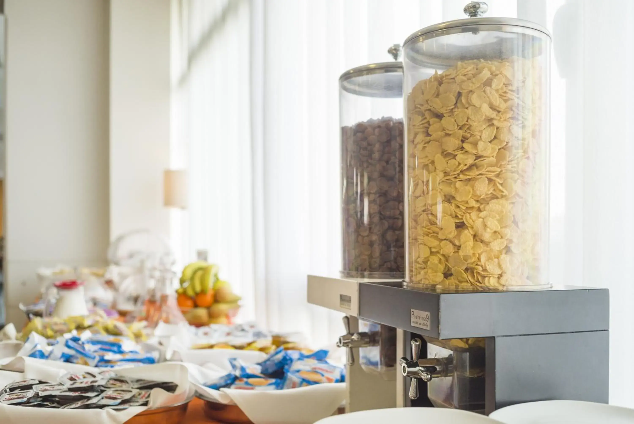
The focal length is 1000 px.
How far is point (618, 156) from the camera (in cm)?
159.4
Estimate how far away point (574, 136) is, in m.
1.686
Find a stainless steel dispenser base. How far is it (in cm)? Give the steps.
Position in the image: (513, 336)
Endpoints: (359, 310), (608, 355)
Size in pixels = √((608 - 359)² + (355 - 310)²) = 253 px
Real size ≈ 35.0 cm
Depth = focal length · real size / size in pixels = 1000 · 35.0 / 253 = 138.3 cm
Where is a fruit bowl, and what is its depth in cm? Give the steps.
Position in the image: (206, 296)
Endpoints: (185, 266), (226, 323)
Size in pixels = √((226 - 185)² + (323 - 266)²) = 70 px
Real size ≈ 23.2 cm
Depth = focal length · real size / size in pixels = 1000 · 23.2 / 70 = 331.4 cm
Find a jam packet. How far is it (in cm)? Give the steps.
Position in the image: (154, 385)
Endpoints: (131, 383), (177, 387)
Size in pixels = √((177 - 131)² + (387 - 383)²) = 46 px
Real size ≈ 8.4 cm
Depth = focal length · real size / size in pixels = 1000 · 8.4 / 46 = 182.6 cm
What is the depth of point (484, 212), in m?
1.399
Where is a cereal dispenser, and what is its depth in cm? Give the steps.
Position in the image: (369, 225)
Endpoints: (359, 410), (394, 44)
Size in pixels = √((394 - 359)² + (410 - 44)²) = 368 px
Real size ≈ 63.2 cm
Depth = focal length · real size / size in pixels = 1000 · 63.2 / 368 = 171.7 cm
